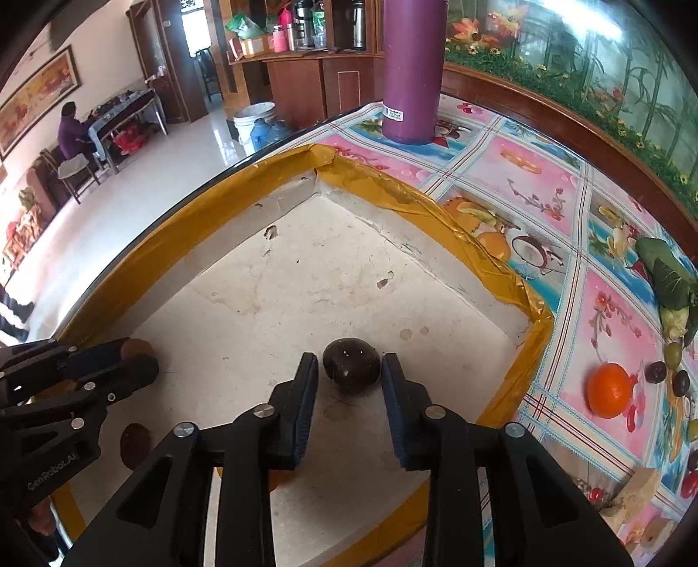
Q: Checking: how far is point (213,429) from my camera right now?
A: About 7.1 cm
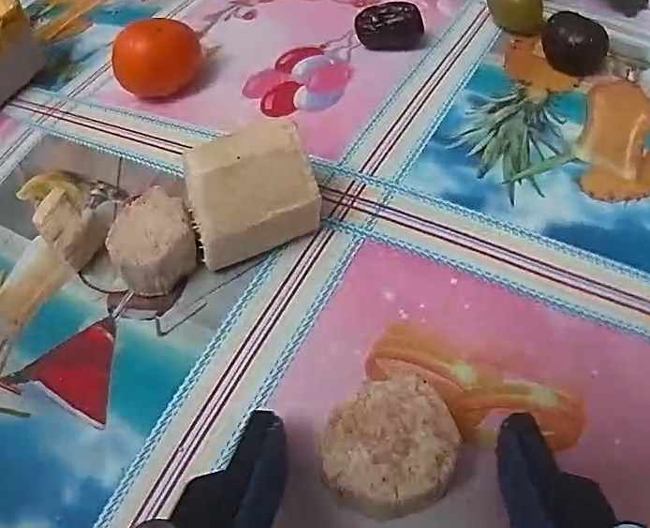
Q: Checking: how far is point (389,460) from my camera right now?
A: About 10.9 cm
